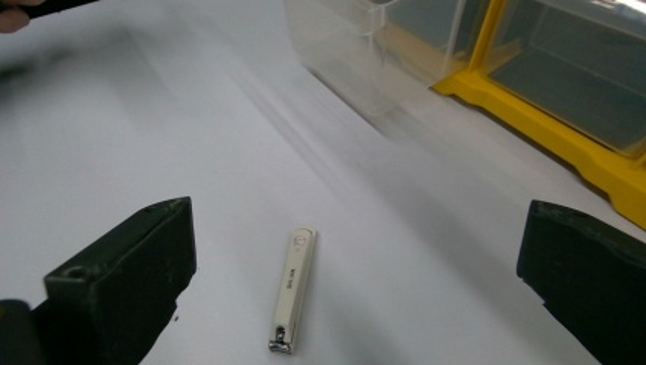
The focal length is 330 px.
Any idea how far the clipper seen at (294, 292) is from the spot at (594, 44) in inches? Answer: ~8.6 inches
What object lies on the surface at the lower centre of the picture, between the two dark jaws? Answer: A nail clipper.
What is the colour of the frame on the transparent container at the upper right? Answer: Yellow.
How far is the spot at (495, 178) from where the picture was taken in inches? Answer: ~8.8 inches
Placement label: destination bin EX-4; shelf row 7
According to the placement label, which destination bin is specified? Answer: EX-4
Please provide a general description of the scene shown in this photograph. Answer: A small nail clipper lies on a smooth, pale surface between the two dark jaws of a gripper. Part of a transparent container with a coloured frame is visible at the upper right. A dark, blurred object, apparently held by a hand, appears at the upper left corner.
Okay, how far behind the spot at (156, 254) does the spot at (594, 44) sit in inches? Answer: ~4.5 inches
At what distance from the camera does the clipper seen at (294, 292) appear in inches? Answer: ~6.9 inches
